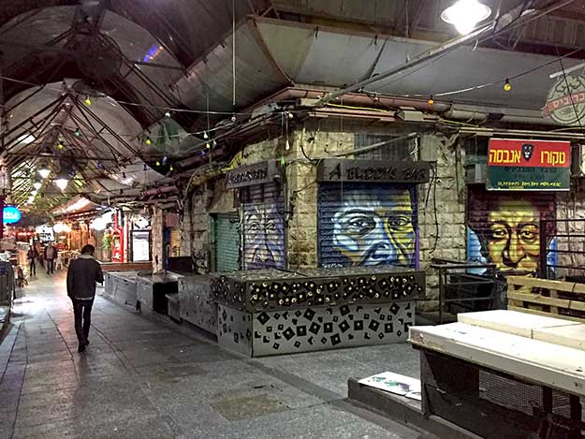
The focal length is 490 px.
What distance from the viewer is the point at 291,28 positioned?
9.02 metres

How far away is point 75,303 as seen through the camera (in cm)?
889

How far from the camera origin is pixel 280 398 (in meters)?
5.55

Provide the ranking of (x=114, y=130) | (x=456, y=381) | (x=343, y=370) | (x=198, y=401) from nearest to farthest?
(x=456, y=381)
(x=198, y=401)
(x=343, y=370)
(x=114, y=130)

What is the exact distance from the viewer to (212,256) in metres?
14.4

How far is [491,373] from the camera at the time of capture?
367cm

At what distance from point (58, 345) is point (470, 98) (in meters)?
10.1

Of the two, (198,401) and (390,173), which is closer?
(198,401)

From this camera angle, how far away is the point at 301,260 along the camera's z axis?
9945mm

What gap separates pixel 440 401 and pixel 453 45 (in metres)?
3.79

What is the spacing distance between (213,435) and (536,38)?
33.3 ft

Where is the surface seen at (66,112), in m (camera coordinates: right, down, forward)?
(-8.26, -3.91, 17.97)

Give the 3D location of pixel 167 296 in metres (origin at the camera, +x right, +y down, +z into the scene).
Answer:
(-3.06, 1.87, 11.98)

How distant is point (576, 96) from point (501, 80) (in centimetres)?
333

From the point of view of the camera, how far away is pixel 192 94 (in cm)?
1238

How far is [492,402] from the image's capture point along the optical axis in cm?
387

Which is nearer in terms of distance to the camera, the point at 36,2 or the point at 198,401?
the point at 198,401

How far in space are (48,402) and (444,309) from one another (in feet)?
24.9

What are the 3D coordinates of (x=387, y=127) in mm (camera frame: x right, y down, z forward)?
(2046, -1985, 10617)

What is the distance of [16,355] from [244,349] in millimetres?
4225

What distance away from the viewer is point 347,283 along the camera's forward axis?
7.74 meters

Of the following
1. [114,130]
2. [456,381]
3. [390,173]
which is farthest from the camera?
[114,130]

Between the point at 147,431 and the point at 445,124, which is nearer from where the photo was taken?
the point at 147,431
